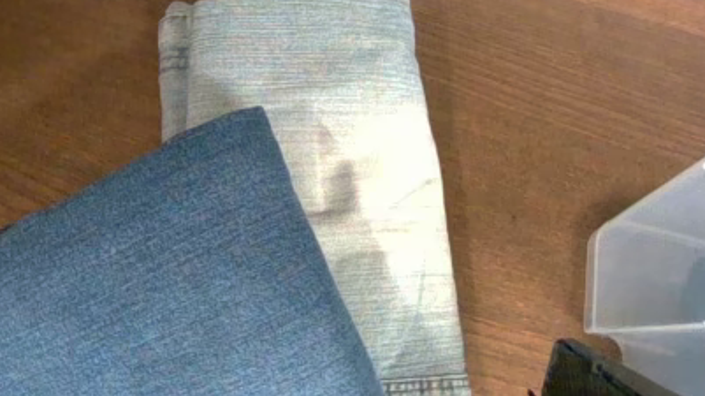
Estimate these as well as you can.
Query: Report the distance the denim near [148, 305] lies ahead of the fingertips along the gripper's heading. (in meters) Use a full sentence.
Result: For the fingertips to be even with the denim near [148, 305], the arm must advance 0.112 meters.
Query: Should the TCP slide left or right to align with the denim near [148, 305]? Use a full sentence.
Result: Compared with the jaws, the denim near [148, 305] is off to the left.
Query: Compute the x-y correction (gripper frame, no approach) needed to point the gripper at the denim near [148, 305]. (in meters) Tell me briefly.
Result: Go 0.049 meters to the left and 0.077 meters down.
